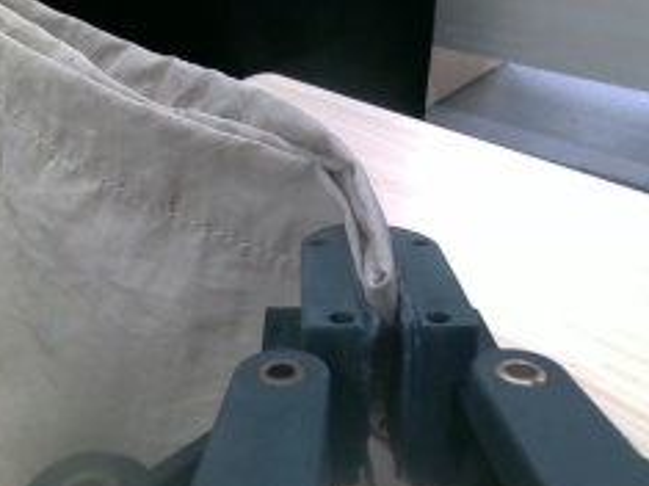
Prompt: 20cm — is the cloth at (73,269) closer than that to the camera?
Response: Yes.

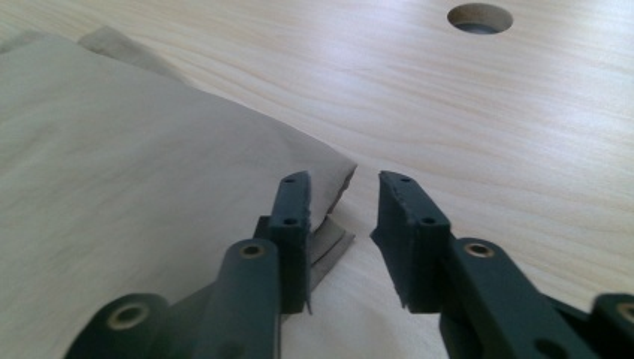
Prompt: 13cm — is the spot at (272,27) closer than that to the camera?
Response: No.

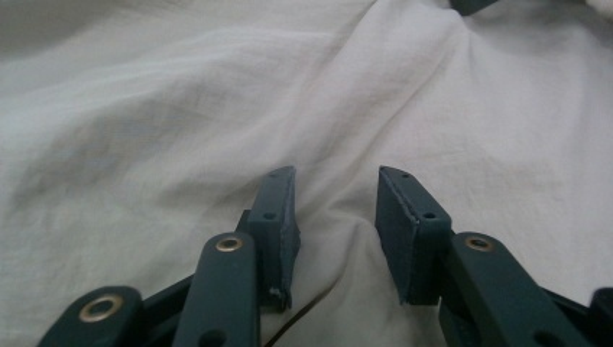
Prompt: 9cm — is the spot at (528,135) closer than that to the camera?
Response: No.

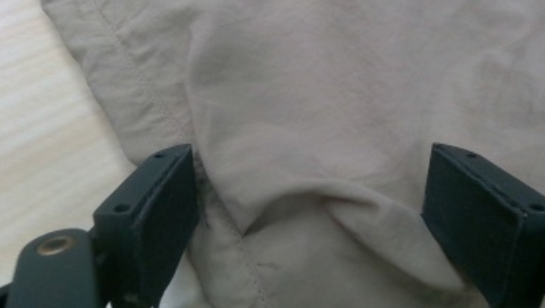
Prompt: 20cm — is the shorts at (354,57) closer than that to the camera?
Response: Yes.

